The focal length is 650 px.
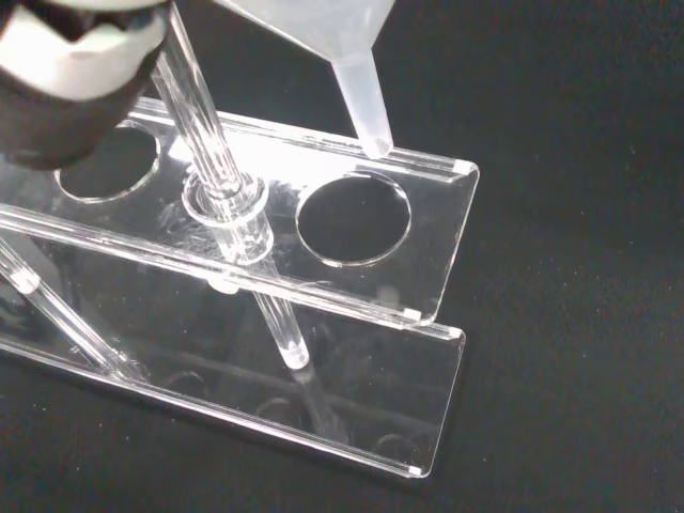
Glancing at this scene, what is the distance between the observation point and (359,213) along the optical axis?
0.262 m

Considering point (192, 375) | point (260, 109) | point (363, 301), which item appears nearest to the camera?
point (363, 301)

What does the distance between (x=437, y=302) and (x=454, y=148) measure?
0.294m

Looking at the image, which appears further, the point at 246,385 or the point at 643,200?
the point at 643,200

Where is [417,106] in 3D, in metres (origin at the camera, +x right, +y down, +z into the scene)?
(0.059, -0.124, 0.534)

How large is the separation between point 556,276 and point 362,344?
5.37 inches

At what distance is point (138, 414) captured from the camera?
0.417 m

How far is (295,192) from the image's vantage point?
269mm

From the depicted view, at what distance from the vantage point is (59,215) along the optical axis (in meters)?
0.273

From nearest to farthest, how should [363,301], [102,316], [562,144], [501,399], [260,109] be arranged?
[363,301] < [501,399] < [102,316] < [562,144] < [260,109]

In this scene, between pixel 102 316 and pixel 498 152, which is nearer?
pixel 102 316

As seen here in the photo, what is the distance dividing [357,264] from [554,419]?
20.3cm

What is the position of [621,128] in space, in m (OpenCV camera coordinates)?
(0.208, -0.097, 0.496)

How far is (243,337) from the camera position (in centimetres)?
43.5

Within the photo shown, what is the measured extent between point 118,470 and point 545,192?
1.117ft

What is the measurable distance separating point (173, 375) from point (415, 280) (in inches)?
9.51

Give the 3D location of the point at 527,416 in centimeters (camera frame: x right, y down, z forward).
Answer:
(10.8, 9.4, 38.7)

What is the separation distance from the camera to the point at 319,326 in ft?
1.420

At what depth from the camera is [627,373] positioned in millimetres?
394

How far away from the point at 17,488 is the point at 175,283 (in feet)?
0.523

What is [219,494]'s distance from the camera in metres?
0.383

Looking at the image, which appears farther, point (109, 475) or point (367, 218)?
point (109, 475)

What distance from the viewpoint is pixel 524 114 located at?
0.515 metres
